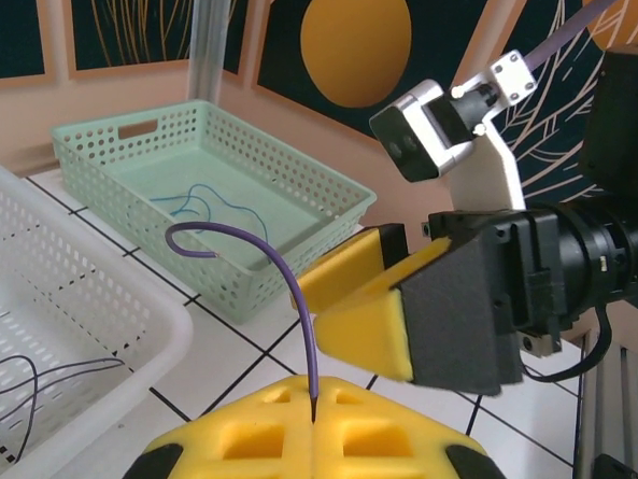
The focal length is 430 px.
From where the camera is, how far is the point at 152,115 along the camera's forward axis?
0.60 meters

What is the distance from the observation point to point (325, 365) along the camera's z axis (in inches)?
16.90

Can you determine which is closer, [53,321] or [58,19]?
[53,321]

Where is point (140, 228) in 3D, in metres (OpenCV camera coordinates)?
(-0.199, -0.012, 0.468)

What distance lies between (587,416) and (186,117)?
0.66m

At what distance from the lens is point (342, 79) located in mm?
646

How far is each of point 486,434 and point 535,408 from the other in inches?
3.17

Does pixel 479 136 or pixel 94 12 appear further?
pixel 94 12

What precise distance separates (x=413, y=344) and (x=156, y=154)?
591mm

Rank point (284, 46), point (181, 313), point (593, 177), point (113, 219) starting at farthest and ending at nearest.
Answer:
point (284, 46)
point (113, 219)
point (181, 313)
point (593, 177)

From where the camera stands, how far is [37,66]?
52.2cm

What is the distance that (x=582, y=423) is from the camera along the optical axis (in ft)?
1.50

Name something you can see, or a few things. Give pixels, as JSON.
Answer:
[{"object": "greyish-purple cable", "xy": [297, 295]}, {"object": "blue cable", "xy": [190, 196]}]

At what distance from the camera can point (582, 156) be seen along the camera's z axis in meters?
0.21

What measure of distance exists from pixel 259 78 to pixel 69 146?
34.8 centimetres

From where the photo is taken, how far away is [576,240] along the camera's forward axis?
0.19 metres

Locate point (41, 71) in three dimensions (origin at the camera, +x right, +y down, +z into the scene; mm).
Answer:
(-355, -214, 530)

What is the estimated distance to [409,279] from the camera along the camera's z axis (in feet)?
0.48
